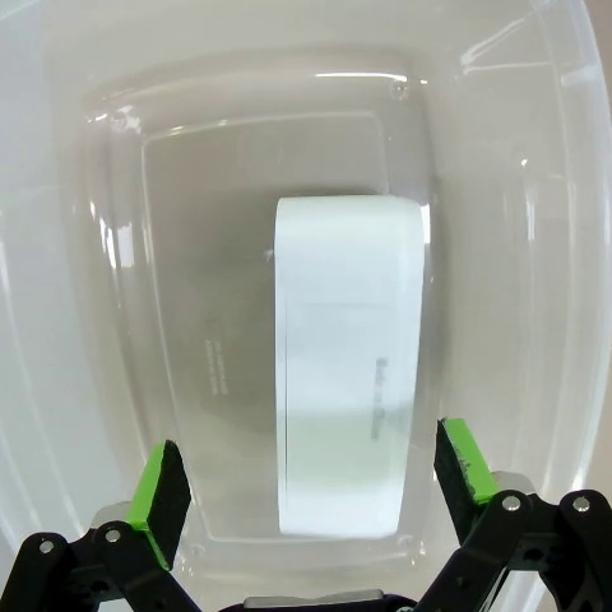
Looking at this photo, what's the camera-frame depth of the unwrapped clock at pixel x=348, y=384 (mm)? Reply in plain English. The unwrapped clock at pixel x=348, y=384 is at a depth of 149 millimetres.
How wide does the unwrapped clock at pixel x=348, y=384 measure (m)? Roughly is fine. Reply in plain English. The unwrapped clock at pixel x=348, y=384 has a width of 0.05 metres.
